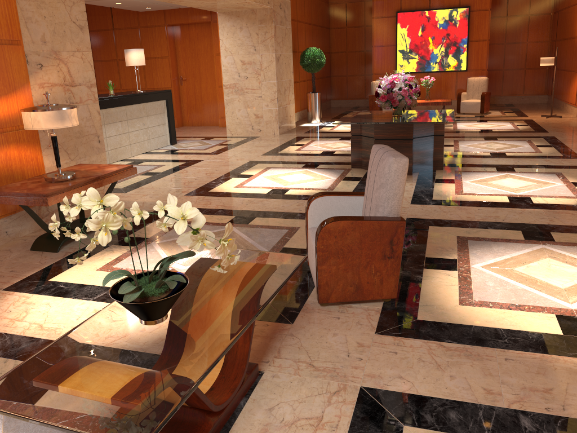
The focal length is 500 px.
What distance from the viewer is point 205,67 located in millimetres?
13311

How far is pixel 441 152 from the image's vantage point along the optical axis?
7038 millimetres

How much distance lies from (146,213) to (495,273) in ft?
8.99

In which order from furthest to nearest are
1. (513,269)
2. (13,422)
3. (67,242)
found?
(67,242)
(513,269)
(13,422)

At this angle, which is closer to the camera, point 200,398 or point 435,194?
point 200,398

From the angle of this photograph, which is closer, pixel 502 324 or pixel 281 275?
pixel 281 275

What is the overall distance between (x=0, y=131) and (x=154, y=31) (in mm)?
9225

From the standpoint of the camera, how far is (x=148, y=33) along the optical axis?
43.2 ft

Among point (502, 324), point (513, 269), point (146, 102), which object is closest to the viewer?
point (502, 324)

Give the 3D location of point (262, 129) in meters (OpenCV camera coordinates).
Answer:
(-0.60, -1.54, 11.49)

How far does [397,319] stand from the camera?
307 cm

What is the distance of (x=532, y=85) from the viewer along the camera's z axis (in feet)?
51.7

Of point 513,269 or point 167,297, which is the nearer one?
point 167,297

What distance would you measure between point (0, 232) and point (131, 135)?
4788mm

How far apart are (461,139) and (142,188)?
610cm

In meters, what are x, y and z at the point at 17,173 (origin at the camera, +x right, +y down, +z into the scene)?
(-2.64, -0.22, 4.87)

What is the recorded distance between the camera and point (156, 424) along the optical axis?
1.54 meters

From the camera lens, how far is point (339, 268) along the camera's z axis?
3.18 metres

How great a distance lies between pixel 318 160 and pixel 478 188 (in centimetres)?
284

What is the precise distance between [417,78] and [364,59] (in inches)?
117

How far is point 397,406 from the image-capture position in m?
2.30

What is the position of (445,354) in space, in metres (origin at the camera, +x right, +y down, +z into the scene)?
(0.85, 0.85, 2.69)

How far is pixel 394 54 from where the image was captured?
14676 millimetres
